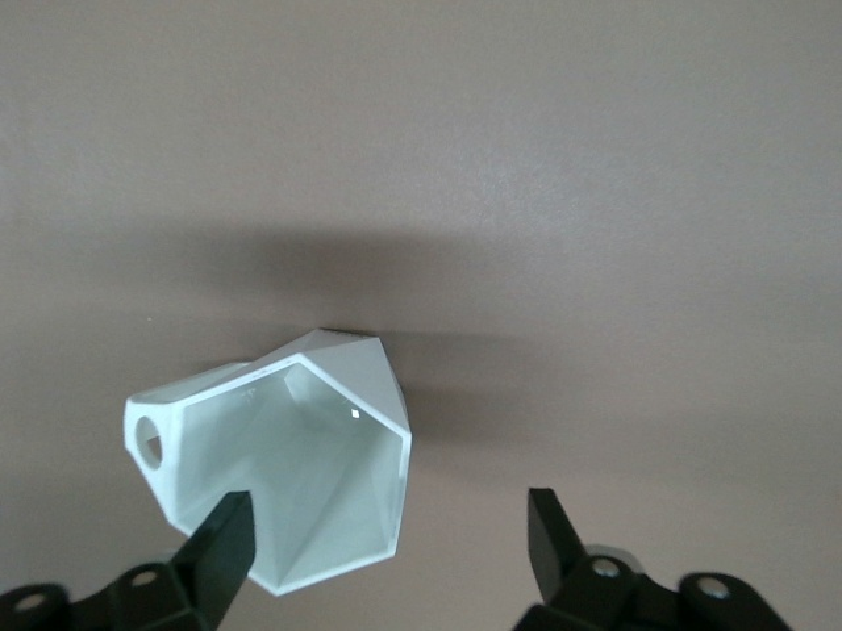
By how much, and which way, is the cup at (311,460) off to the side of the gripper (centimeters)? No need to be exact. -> 4cm to the left
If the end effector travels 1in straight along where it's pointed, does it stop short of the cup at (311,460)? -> Yep
